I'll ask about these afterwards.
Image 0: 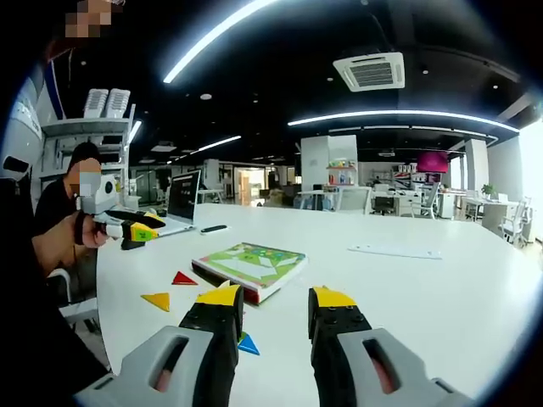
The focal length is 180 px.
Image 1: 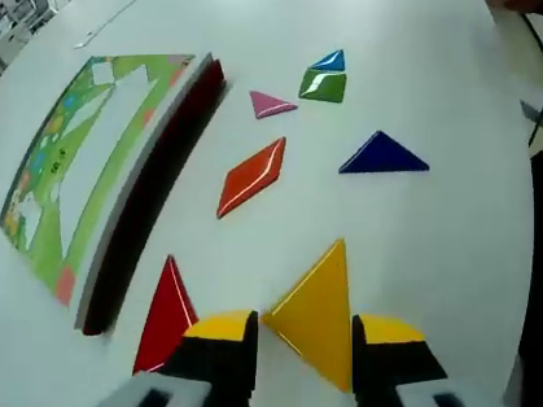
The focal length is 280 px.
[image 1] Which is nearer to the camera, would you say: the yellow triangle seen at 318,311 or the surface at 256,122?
The yellow triangle seen at 318,311.
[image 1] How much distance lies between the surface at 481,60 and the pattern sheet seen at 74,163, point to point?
Roughly 37.7 centimetres.
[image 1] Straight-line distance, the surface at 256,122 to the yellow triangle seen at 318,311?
Roughly 12.9 centimetres.
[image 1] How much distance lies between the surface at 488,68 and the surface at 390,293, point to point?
Roughly 23.5 centimetres.
